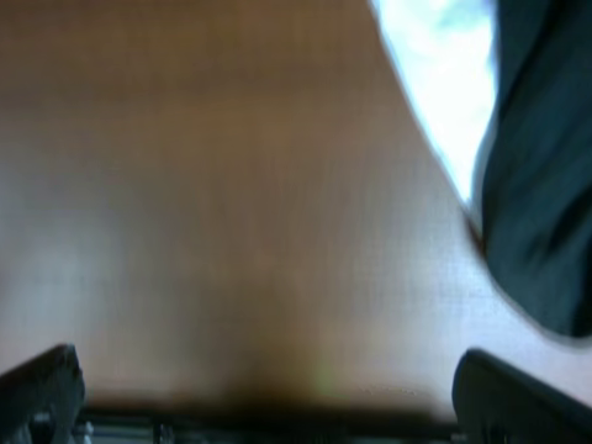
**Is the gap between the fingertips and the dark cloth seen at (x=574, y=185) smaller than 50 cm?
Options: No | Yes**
Yes

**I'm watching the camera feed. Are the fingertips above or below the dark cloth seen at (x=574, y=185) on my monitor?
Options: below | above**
below

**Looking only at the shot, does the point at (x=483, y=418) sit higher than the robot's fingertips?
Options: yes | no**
no

